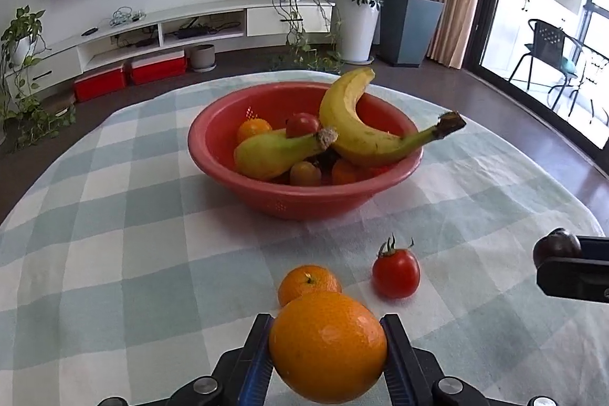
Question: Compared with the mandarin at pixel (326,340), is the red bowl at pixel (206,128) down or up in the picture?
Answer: up

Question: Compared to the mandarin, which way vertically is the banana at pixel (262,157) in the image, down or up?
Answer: up

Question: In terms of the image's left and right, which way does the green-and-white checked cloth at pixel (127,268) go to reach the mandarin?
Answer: right

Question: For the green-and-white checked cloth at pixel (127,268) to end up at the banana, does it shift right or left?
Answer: right

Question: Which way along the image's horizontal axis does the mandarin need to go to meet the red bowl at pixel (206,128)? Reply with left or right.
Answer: left

